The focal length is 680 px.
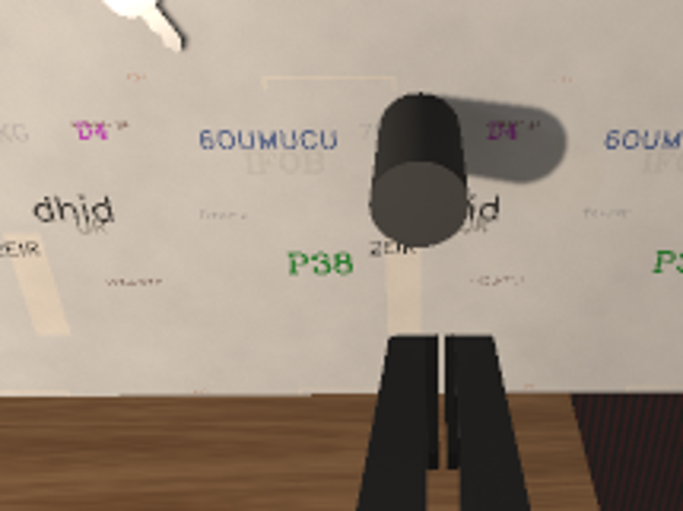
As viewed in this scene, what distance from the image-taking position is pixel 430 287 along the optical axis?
33.2 cm

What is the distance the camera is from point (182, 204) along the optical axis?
1.046 ft

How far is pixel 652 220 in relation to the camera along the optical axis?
298 millimetres

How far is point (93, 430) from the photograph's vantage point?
2.813ft

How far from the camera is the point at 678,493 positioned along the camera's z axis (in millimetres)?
1605

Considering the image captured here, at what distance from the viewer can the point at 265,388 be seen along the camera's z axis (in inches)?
15.00

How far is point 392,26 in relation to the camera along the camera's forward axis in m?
0.260
